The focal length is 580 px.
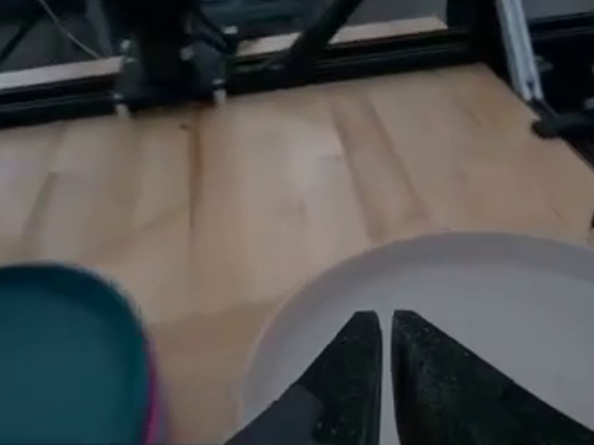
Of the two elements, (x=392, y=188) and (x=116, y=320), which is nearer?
(x=116, y=320)

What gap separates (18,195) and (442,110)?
0.405 meters

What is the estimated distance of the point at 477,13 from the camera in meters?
0.640

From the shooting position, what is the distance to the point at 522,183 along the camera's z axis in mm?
454

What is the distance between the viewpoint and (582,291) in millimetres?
252

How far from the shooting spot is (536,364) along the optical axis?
0.240 meters

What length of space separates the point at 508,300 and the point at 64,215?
1.209 ft

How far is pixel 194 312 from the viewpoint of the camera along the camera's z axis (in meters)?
0.369

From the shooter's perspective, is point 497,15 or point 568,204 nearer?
point 568,204

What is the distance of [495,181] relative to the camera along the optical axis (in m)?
0.460

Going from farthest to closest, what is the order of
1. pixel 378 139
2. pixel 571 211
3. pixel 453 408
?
pixel 378 139 → pixel 571 211 → pixel 453 408

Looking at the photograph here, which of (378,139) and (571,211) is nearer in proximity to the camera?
(571,211)

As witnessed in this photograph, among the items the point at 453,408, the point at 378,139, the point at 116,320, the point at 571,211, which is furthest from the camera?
the point at 378,139

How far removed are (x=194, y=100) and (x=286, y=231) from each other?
27.7cm

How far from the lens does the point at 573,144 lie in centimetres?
50.0

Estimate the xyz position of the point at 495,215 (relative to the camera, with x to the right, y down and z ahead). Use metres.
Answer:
(0.151, -0.005, 0.424)

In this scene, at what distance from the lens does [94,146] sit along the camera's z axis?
0.589 metres

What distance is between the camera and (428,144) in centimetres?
52.1

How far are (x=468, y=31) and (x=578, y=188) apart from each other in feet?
0.992

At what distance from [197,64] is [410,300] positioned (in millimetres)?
460

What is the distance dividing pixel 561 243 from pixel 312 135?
1.089ft

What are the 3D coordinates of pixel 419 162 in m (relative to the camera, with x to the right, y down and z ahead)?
(0.108, -0.053, 0.499)

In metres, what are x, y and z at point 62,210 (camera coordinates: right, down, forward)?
(-0.194, -0.010, 0.496)
